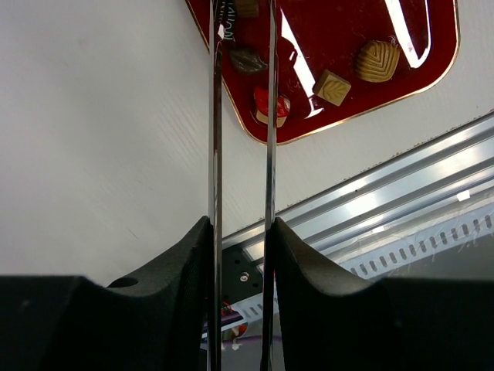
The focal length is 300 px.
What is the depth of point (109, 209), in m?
0.32
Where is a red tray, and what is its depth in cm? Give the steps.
Location: (323, 34)
Edges: (279, 71), (447, 71)
Size in the image = 447 - 279 = 168 px
True size ~ 12.3 cm
Distance from the camera = focal length * true size / size in the image = 300 * 12.3 / 168 = 22.0 cm
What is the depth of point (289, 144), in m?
0.27
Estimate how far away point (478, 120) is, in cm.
25.9
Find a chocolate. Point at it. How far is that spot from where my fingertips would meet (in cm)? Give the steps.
Where the fingertips would meet: pixel (240, 224), depth ~ 14.9 cm
Chocolate: pixel (245, 59), depth ~ 22.8 cm
Ahead = object depth - fingertip depth = 22.8 - 14.9 = 7.9 cm
Right of the fingertips ~ 0.2 cm
Down from the fingertips ~ -11.4 cm
Total distance = sqrt(ahead**2 + right**2 + down**2) = sqrt(7.9**2 + 0.2**2 + (-11.4)**2) = 13.9 cm
